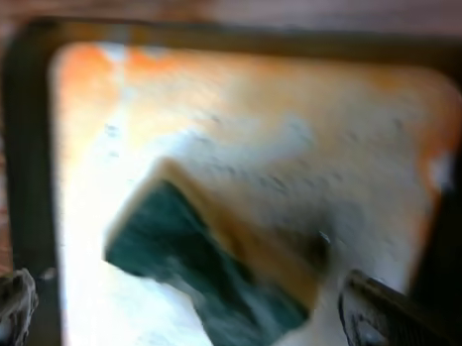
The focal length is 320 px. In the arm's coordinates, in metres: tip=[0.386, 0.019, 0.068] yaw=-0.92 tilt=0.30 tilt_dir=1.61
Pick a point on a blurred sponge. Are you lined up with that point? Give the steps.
Blurred sponge: at (207, 260)
Where the gripper would land: (217, 209)
Gap right in the image ≈ -0.003 m
Gap up in the image ≈ -0.023 m
Image right, in the arm's axes = (cos(yaw), sin(yaw)) = (cos(-0.92), sin(-0.92)) = (0.606, -0.796)
Image up, in the arm's axes = (-sin(yaw), cos(yaw)) = (0.796, 0.606)
Move = gap right * image right + gap up * image up = -0.003 * (0.606, -0.796) + (-0.023) * (0.796, 0.606) = (-0.020, -0.012) m
New position = tip + move = (0.386, 0.019) + (-0.020, -0.012) = (0.366, 0.007) m
Length of the move = sqrt((-0.020)^2 + (-0.012)^2) = 0.023 m
Lined up (within 0.02 m)? 0.023 >= 0.02, so no
